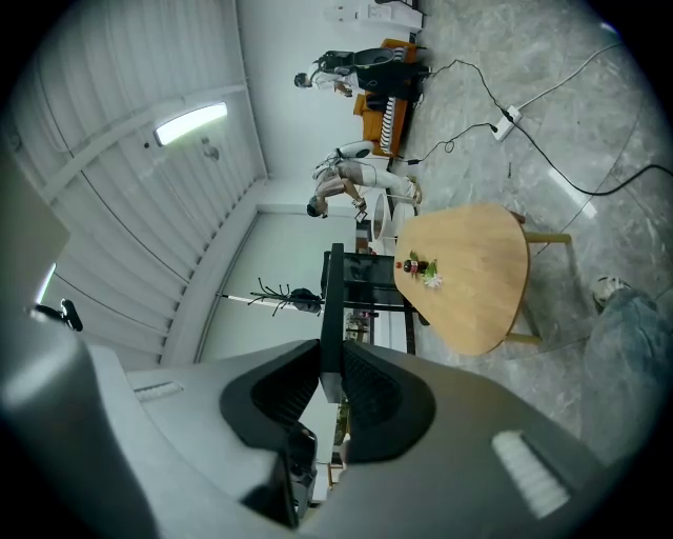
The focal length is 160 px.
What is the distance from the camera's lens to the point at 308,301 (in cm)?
147.6

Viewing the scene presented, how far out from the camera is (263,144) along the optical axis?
265.0cm

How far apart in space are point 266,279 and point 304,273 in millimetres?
559

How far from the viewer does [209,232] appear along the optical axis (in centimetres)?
211.7

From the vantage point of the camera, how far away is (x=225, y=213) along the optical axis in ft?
7.931

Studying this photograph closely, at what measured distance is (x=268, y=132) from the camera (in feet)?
7.968

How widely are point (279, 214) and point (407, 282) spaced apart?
2.710 metres

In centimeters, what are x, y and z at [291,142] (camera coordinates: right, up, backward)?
(-80.4, 241.6, -261.6)

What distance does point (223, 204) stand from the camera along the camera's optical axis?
2316mm

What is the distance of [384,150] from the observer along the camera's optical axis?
206.6 centimetres

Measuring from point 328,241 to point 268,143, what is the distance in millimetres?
2441

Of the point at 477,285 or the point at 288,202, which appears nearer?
the point at 477,285

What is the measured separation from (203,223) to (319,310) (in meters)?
2.127

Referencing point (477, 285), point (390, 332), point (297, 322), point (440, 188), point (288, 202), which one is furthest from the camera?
point (288, 202)

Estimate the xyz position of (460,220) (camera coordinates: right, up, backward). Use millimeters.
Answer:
(483, 170, -496)

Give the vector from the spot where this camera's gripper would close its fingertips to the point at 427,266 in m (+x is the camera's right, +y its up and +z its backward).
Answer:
(0.469, 0.046, -0.600)

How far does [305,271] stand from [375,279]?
109.8 centimetres

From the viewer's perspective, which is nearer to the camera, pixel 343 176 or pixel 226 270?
pixel 343 176

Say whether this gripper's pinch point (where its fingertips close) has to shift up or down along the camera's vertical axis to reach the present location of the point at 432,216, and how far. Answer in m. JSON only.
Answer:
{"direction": "up", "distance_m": 0.300}

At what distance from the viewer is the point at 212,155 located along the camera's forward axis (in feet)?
4.828

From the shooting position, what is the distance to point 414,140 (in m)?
1.697

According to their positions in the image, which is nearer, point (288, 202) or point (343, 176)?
point (343, 176)

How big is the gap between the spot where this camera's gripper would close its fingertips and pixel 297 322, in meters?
1.941

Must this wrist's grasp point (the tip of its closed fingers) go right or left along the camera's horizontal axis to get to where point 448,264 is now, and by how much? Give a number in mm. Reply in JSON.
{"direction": "right", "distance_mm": 478}

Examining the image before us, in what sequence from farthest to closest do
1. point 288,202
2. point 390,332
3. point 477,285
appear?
point 288,202 → point 390,332 → point 477,285

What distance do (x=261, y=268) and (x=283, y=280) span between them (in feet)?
1.404

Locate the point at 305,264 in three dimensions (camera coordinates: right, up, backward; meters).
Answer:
(-0.400, 0.010, -2.302)
